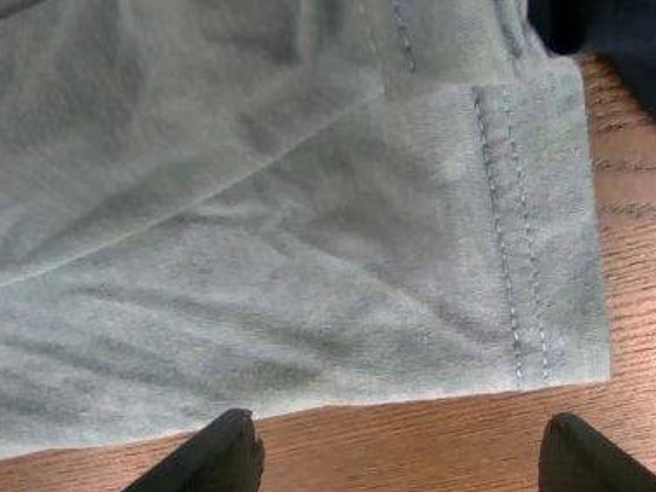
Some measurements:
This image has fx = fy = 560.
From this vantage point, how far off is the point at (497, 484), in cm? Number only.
15.3
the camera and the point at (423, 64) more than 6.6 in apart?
No
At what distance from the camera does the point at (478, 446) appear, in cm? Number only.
15.0
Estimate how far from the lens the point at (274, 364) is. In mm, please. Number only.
153
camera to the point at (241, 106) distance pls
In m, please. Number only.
0.126
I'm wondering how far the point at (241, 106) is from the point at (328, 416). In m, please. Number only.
0.085
